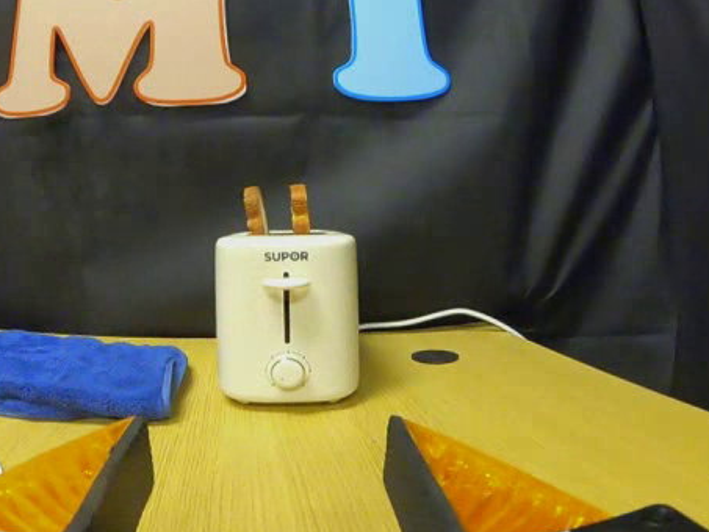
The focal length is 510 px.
**Distance from the surface at (133,36) to the surface at (431,412) in inches? Number only.**
26.7

**Depth-wise, how much farther is the surface at (133,36) than the surface at (185,523) in inches? Number only.**
13.7

**Need to know the nearer one: the surface at (7,503) or the surface at (534,179).**
surface at (7,503)

**Compute the norm of the vector from the surface at (102,14) to the surface at (534,179). Give it in inches. Number only.**
28.3

**Quick check: how far is the surface at (7,503) from the surface at (185,523) in inches? Number only.**
8.3

**Order the surface at (431,412) and the surface at (102,14) by distance to the camera: which is closest?**
surface at (431,412)

**Guess how far the surface at (525,277) is from the lens. Give it in inches. Number only.**
29.8

